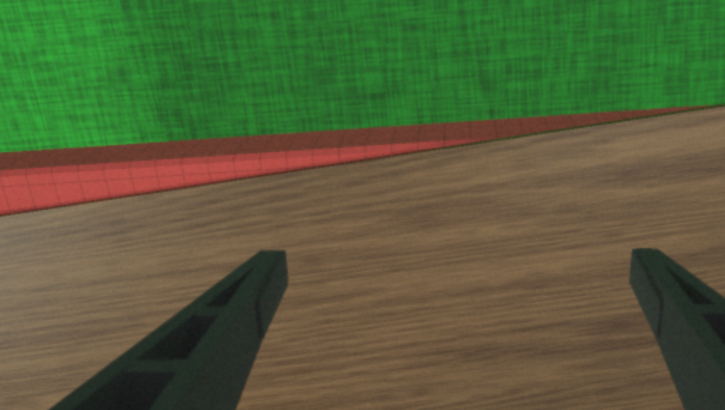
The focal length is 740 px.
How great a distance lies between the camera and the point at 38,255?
301mm

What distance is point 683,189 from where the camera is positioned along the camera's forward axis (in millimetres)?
261

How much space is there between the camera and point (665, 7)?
0.847 meters

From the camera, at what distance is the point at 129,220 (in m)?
0.291

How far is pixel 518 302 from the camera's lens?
0.940 feet

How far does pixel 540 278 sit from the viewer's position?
281 mm

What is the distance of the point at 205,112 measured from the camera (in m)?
0.966

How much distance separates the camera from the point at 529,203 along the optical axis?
27.0cm

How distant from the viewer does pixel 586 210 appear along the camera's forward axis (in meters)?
0.268

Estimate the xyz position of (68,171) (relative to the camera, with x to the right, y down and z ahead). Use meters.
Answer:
(-0.108, -0.013, 0.289)
